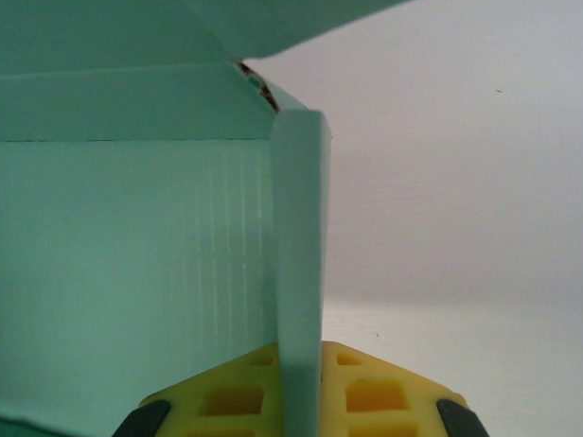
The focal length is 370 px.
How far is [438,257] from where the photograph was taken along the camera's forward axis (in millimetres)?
191

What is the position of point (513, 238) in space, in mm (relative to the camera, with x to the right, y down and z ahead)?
(112, 10, 184)

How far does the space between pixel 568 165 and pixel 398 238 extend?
9.4cm

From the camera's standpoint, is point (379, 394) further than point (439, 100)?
No

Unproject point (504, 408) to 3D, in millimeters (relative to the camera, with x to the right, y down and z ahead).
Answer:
(95, 85, 163)

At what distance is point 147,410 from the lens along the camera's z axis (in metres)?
0.061

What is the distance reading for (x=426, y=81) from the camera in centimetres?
22.4

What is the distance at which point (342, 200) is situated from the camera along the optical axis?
215 mm

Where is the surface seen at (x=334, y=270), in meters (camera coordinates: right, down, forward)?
(0.024, 0.029, 0.203)

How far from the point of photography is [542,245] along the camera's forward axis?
0.179m

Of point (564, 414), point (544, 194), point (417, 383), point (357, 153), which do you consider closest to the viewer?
point (417, 383)

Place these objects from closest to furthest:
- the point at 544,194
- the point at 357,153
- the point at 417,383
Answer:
1. the point at 417,383
2. the point at 544,194
3. the point at 357,153

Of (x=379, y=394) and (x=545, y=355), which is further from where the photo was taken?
(x=545, y=355)

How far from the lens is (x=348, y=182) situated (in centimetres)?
21.7

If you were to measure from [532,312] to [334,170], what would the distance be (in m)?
0.125

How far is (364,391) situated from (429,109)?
190 millimetres

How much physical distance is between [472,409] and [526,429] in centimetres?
2.2

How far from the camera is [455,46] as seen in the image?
22.7cm

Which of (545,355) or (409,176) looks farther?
(409,176)

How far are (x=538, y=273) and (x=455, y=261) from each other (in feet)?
0.123

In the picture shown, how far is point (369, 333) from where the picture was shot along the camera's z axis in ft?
0.617

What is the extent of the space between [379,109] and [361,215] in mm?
70

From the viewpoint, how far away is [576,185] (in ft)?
0.602
